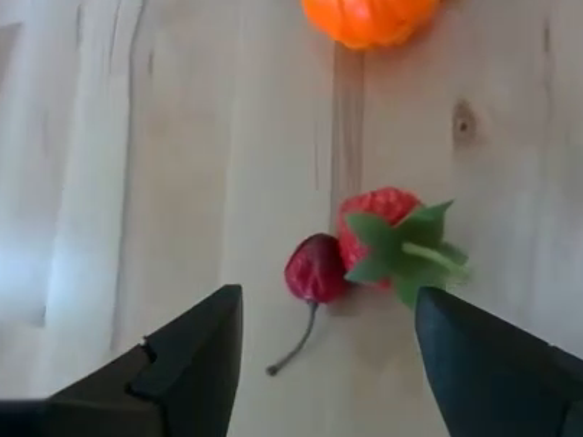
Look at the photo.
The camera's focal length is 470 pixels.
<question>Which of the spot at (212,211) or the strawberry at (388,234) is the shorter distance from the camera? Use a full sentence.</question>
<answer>From the camera's viewpoint, the closer of the spot at (212,211) and the strawberry at (388,234) is the strawberry at (388,234).</answer>
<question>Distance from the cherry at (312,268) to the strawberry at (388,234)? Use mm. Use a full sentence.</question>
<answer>The estimated distance from the cherry at (312,268) to the strawberry at (388,234) is 31 mm.</answer>
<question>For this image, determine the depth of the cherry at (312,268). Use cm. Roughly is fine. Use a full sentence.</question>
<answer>The depth of the cherry at (312,268) is 16 cm.</answer>
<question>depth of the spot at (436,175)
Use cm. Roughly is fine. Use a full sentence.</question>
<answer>From the lens, the spot at (436,175) is about 16 cm away.</answer>
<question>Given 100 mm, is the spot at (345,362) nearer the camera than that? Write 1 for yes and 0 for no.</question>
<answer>0</answer>
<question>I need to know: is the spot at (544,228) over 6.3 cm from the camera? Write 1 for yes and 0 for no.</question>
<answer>1</answer>
